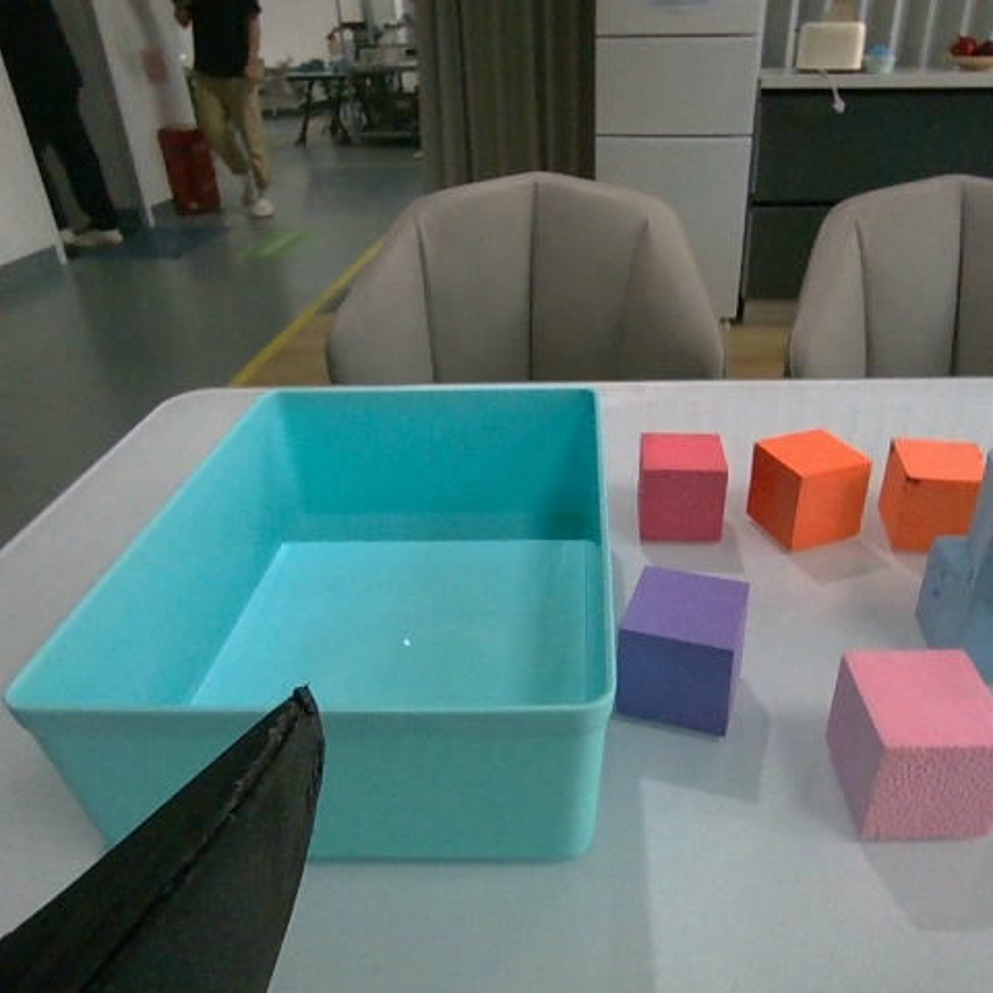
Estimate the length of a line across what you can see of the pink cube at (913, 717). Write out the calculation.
Real span ≈ 8.4 cm
Edges: (911, 651), (917, 839)
Span in the image = √((917 - 911)² + (839 - 651)²) = 188 px
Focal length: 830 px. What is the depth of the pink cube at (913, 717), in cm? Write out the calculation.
Depth = focal length · real span / span in the image = 830 · 8.4 / 188 = 37.1 cm
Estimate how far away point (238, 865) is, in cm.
7.8
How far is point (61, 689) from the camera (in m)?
0.345
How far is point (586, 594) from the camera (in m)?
0.544
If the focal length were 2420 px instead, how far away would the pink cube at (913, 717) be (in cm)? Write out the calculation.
Depth = focal length · real span / span in the image = 2420 · 8.4 / 188 = 108.1 cm
